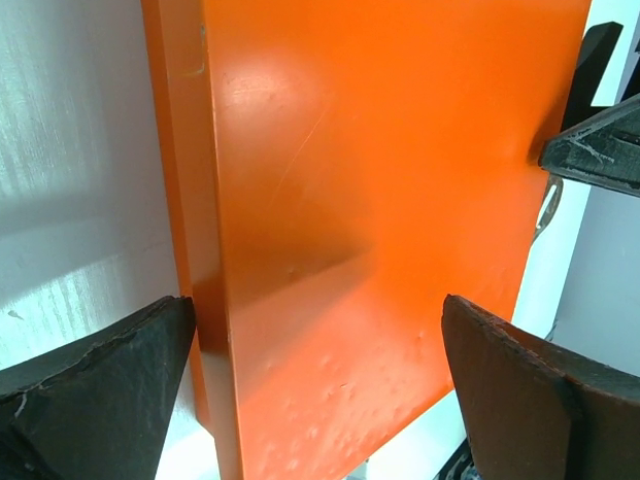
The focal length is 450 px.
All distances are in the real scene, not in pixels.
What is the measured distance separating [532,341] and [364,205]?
0.070 meters

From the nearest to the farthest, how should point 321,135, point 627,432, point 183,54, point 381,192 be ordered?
point 627,432, point 183,54, point 321,135, point 381,192

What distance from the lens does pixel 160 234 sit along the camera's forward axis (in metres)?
0.175

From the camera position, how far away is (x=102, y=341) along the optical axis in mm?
100

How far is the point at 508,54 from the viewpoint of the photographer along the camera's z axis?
18.3 cm

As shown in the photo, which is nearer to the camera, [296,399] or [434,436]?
[296,399]

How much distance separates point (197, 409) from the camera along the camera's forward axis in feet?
0.713

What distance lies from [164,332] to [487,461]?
0.091 metres

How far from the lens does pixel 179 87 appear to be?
0.364ft

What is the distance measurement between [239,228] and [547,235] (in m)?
0.563

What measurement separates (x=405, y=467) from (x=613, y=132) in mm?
389

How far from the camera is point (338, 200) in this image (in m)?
0.142

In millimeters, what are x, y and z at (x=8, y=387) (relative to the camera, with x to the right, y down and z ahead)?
(-51, 24, 72)

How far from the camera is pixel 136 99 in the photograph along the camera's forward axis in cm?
15.3

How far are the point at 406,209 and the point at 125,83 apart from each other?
0.108 meters

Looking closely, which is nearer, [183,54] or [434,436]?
[183,54]

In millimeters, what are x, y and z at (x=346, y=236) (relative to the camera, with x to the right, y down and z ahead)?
(9, -1, 150)

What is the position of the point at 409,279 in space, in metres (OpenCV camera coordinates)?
(0.037, 0.017, 0.187)

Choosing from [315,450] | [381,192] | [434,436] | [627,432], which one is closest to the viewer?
[627,432]

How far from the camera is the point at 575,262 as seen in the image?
2.572 feet

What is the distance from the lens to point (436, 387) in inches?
9.73

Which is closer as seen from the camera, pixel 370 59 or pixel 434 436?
pixel 370 59

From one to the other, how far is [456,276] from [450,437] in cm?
41.6
